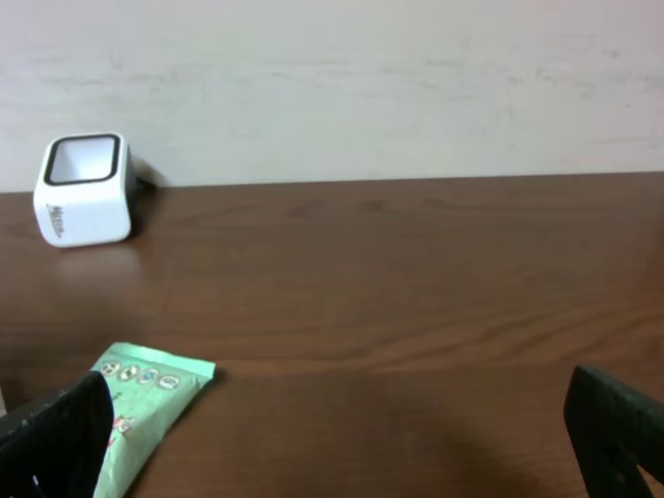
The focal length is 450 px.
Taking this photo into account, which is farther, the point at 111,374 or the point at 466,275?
the point at 466,275

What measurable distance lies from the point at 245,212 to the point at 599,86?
19.03 inches

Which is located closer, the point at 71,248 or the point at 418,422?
the point at 418,422

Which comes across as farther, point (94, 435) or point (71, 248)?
point (71, 248)

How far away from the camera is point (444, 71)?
0.558m

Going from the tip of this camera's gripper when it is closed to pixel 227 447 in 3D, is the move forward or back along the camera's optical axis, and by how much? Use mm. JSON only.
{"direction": "forward", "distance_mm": 176}

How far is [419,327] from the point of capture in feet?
1.183

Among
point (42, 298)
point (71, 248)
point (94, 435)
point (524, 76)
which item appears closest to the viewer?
point (94, 435)

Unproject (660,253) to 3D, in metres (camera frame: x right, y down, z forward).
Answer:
(0.332, 0.005, 0.449)

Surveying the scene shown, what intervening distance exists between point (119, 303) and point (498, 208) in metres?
0.426

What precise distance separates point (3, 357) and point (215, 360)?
162 millimetres

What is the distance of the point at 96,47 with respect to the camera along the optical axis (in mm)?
523

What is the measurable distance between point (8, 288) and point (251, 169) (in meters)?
0.307

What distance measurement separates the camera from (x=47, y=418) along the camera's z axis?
72mm

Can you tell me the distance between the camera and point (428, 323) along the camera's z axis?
364 mm

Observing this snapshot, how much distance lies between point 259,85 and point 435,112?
22.7 centimetres

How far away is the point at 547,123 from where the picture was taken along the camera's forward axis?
1.960ft

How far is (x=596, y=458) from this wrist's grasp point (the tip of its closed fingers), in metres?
0.051

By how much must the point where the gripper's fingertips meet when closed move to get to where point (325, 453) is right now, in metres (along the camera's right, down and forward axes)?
(-0.004, 0.087, 0.172)

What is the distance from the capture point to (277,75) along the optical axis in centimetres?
54.9

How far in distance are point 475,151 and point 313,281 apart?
33.3cm

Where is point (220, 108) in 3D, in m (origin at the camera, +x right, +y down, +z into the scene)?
(-0.140, -0.177, 0.565)

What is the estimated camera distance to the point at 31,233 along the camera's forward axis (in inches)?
19.73

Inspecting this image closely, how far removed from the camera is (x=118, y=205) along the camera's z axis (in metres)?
0.461

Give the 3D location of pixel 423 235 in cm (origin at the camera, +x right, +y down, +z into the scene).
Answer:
(10.0, -1.4, 48.6)

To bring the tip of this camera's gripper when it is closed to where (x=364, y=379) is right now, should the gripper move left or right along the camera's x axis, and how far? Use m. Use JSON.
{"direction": "right", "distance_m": 0.023}

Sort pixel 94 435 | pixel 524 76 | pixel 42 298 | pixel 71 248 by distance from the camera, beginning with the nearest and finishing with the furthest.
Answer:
pixel 94 435 → pixel 42 298 → pixel 71 248 → pixel 524 76
